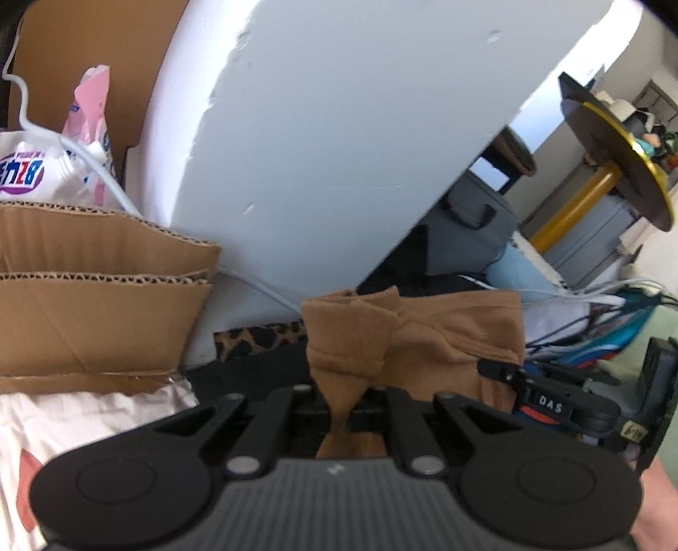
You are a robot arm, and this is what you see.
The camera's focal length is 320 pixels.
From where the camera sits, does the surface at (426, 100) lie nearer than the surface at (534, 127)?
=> Yes.
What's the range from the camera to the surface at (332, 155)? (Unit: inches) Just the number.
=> 7.9
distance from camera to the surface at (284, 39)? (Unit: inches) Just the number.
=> 4.6
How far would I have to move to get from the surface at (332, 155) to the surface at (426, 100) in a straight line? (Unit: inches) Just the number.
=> 3.2
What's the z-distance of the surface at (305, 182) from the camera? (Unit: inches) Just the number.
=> 8.3
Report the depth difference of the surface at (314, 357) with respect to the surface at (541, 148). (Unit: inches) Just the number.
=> -53.6
